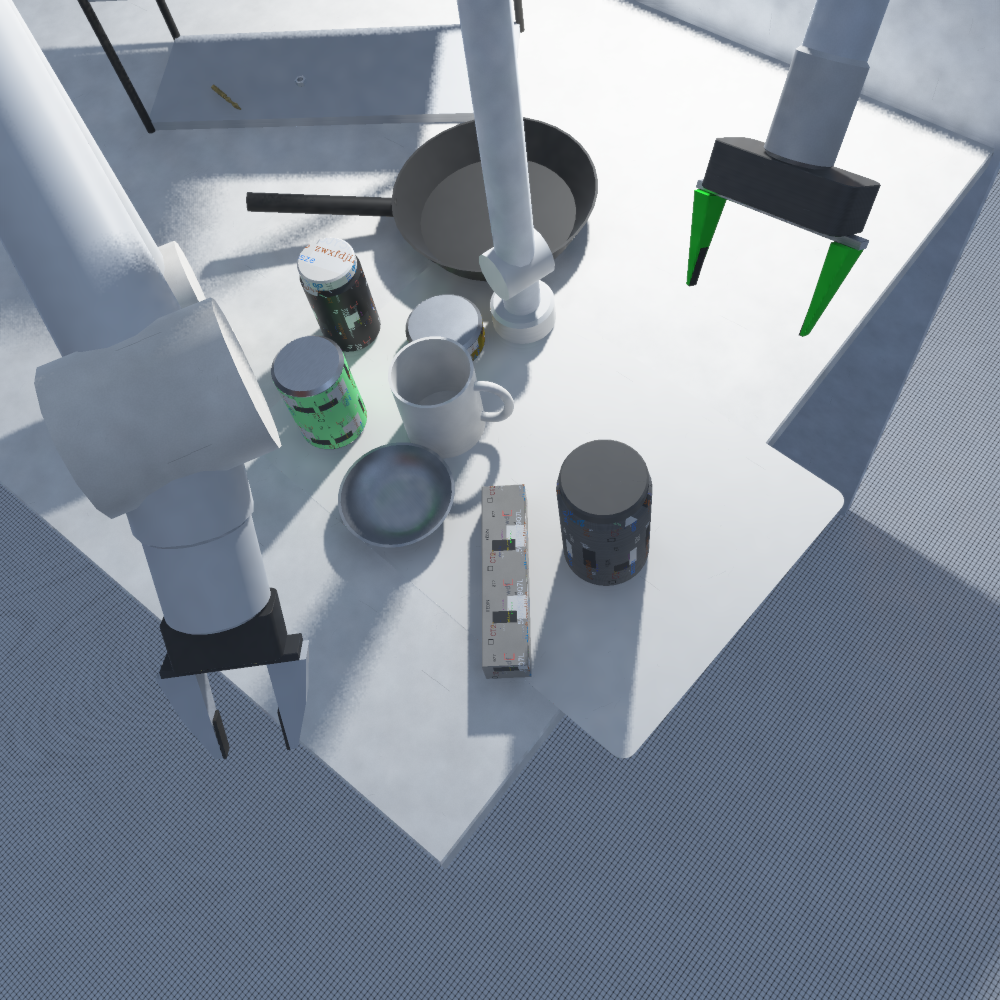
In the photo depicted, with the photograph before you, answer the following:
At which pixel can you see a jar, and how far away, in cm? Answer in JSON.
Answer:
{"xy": [339, 293], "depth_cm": 103.7}

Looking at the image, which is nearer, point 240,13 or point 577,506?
point 577,506

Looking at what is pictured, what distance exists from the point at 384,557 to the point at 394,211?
42.0 centimetres

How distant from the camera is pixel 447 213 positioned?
1.204 metres

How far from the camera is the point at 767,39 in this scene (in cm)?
125.6

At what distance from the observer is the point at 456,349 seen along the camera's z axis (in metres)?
1.006

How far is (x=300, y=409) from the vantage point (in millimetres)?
1000

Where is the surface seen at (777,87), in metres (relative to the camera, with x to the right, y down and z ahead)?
(0.345, -0.512, 1.246)

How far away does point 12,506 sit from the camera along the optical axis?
7.293 ft

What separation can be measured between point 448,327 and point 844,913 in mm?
1226

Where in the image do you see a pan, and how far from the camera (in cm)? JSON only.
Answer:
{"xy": [457, 200], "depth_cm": 121.2}

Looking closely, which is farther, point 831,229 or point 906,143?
point 906,143

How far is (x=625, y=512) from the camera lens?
839mm

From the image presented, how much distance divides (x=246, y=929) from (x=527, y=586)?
45.54 inches

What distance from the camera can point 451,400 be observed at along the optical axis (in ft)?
3.173

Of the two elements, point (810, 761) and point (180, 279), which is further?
point (810, 761)

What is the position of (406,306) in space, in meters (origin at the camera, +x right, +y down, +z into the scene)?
(-0.107, -0.222, 1.151)

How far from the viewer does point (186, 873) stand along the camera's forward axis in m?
1.817

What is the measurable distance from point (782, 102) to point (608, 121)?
661 mm
